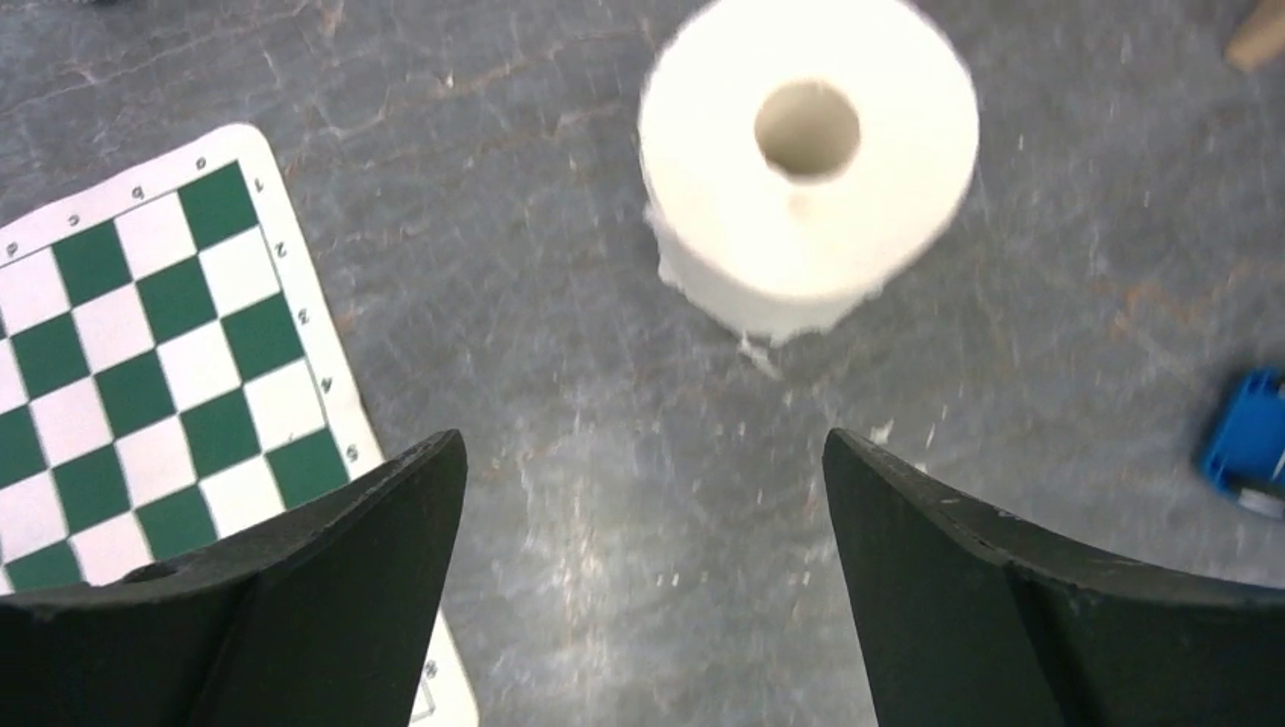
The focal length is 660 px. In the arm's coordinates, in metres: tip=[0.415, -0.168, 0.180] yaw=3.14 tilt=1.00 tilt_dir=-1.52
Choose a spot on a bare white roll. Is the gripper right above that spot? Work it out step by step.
Bare white roll: at (809, 112)
Spot straight below the gripper: (674, 446)
Gap right in the image ≈ 0.052 m
Gap up in the image ≈ 0.114 m
Image right, in the arm's axes = (cos(yaw), sin(yaw)) = (cos(3.14), sin(3.14)) = (-1.000, 0.002)
Image up, in the arm's axes = (-sin(yaw), cos(yaw)) = (-0.002, -1.000)
Move = gap right * image right + gap up * image up = 0.052 * (-1.000, 0.002) + 0.114 * (-0.002, -1.000) = (-0.052, -0.114) m
Goal = tip + move = (0.415, -0.168) + (-0.052, -0.114) = (0.363, -0.282) m
Length of the move = sqrt((-0.052)^2 + (-0.114)^2) = 0.125 m
Lined up (within 0.02 m)? 0.125 >= 0.02, so no
